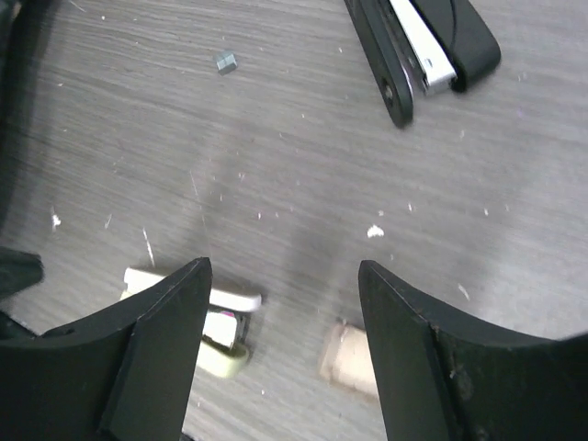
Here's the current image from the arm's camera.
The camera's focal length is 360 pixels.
With respect to the fingers, the black stapler @ [439, 39] is located on the right.
The remaining forward travel before the fingers are even with the black stapler @ [439, 39] is 13.7 centimetres.
